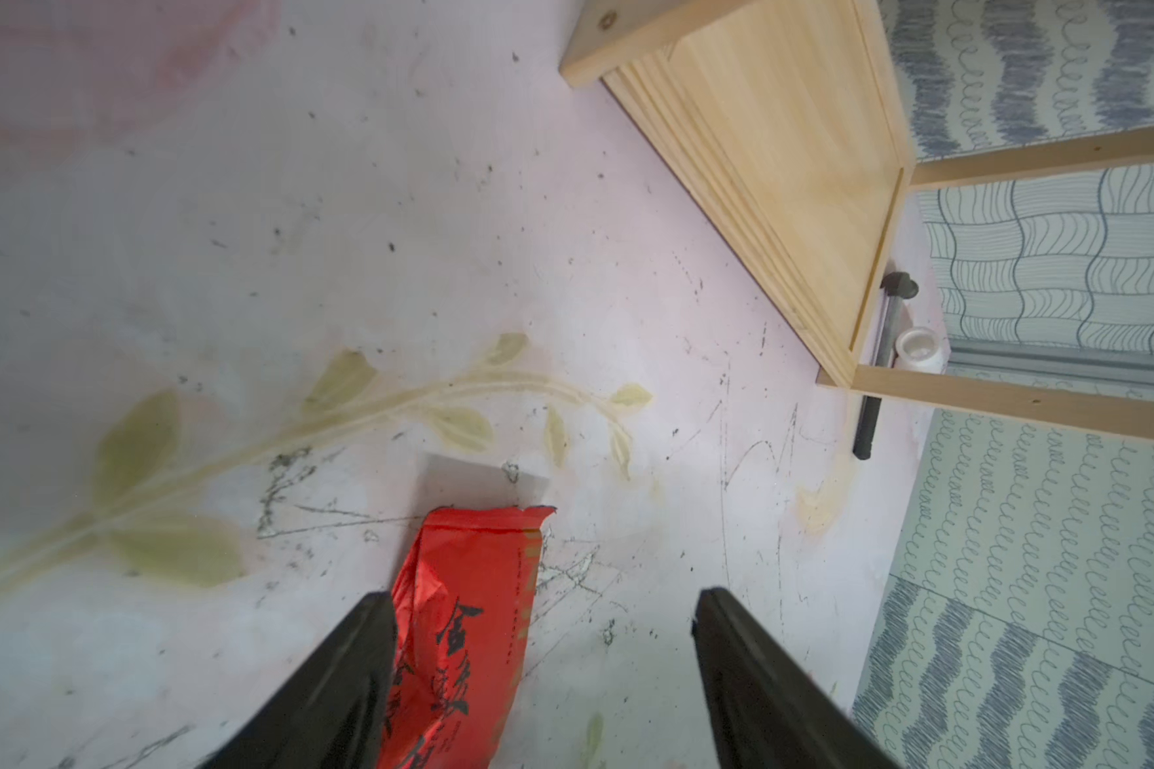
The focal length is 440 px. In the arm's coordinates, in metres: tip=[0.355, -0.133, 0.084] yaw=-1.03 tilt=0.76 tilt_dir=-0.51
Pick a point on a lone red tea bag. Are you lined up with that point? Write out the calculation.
Lone red tea bag: at (468, 630)
Spot straight below the gripper: (430, 519)
Error right in the picture ≈ 0.008 m
Error up in the picture ≈ -0.034 m
Picture right, in the arm's axes = (cos(yaw), sin(yaw)) = (cos(-1.03), sin(-1.03)) = (0.515, -0.857)
Picture up, in the arm's axes = (-sin(yaw), cos(yaw)) = (0.857, 0.515)
Move = error right * picture right + error up * picture up = 0.008 * (0.515, -0.857) + (-0.034) * (0.857, 0.515) = (-0.025, -0.024) m
Goal = tip + move = (0.355, -0.133) + (-0.025, -0.024) = (0.330, -0.157) m
Distance to move = sqrt((-0.025)^2 + (-0.024)^2) = 0.035 m
Lined up (within 0.02 m)? 0.035 >= 0.02, so no
